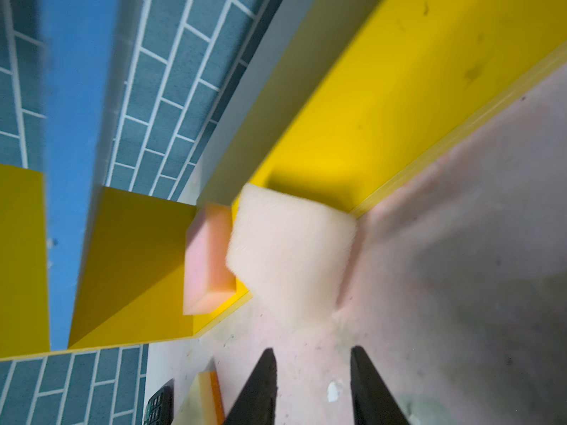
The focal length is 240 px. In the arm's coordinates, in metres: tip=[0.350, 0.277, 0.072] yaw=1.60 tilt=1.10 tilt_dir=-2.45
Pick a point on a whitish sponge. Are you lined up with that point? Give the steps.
Whitish sponge: at (291, 253)
Where the gripper would land, going straight down: (388, 344)
Error right in the picture ≈ -0.038 m
Error up in the picture ≈ 0.047 m
Picture right, in the arm's axes = (cos(yaw), sin(yaw)) = (cos(1.60), sin(1.60)) = (-0.029, 1.000)
Picture up, in the arm's axes = (-sin(yaw), cos(yaw)) = (-1.000, -0.029)
Move = error right × picture right + error up × picture up = -0.038 × (-0.029, 1.000) + 0.047 × (-1.000, -0.029) = (-0.046, -0.039) m
Goal = tip + move = (0.350, 0.277) + (-0.046, -0.039) = (0.304, 0.238) m
Distance to move = √((-0.046)² + (-0.039)²) = 0.060 m
Lined up (within 0.02 m)? 0.060 ≥ 0.02, so no
